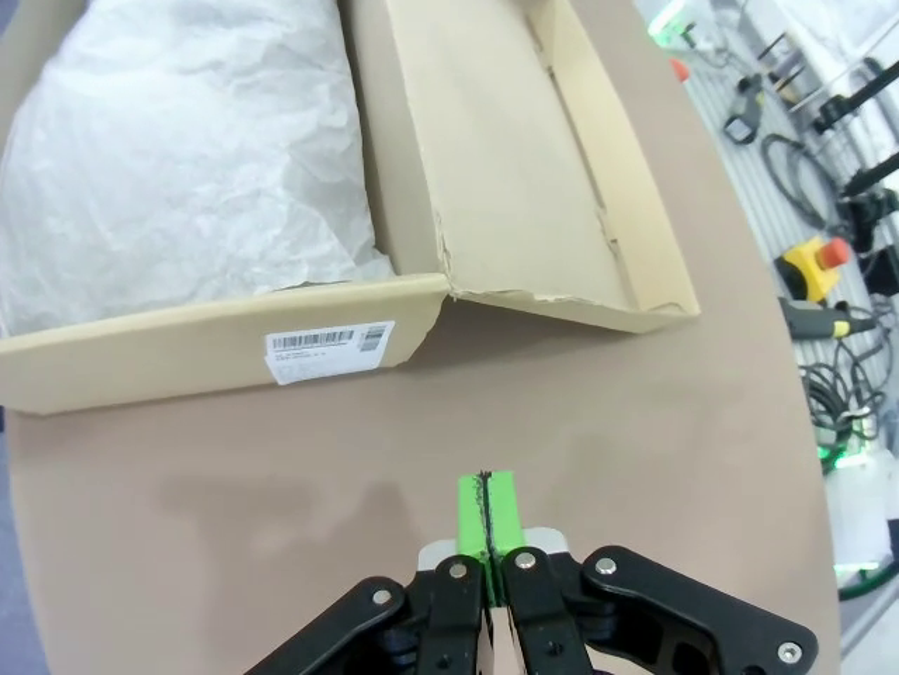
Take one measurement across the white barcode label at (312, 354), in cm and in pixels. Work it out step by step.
True span ≈ 5.2 cm
Endpoints: (266, 360), (386, 347)
Span in pixels = √((386 − 266)² + (360 − 347)²) = 121 px
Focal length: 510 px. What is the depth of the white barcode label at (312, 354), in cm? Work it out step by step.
Distance from the camera = focal length × true span / span in pixels = 510 × 5.2 / 121 = 21.9 cm
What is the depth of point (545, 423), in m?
0.309
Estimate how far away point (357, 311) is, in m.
0.178
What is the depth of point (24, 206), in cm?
17.0
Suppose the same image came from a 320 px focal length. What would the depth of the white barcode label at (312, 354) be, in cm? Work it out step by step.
Distance from the camera = focal length × true span / span in pixels = 320 × 5.2 / 121 = 13.8 cm
